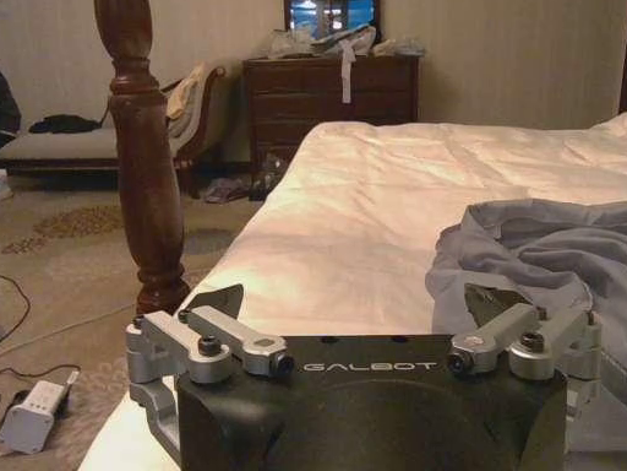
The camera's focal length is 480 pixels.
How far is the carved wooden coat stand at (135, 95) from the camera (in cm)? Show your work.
Physical span ≈ 7.4 cm
Edges: (111, 99), (159, 92)
Span in pixels = √((159 − 111)² + (99 − 92)²) = 49 px
Depth = focal length × physical span ÷ span in pixels = 480 × 7.4 ÷ 49 = 72.5 cm
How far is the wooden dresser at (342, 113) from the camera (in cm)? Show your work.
Physical span ≈ 115.7 cm
Edges: (248, 116), (416, 111)
Span in pixels = √((416 − 248)² + (116 − 111)²) = 168 px
Depth = focal length × physical span ÷ span in pixels = 480 × 115.7 ÷ 168 = 330.6 cm
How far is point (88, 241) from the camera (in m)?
2.515
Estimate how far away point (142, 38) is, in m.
0.745
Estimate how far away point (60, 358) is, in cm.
149.9
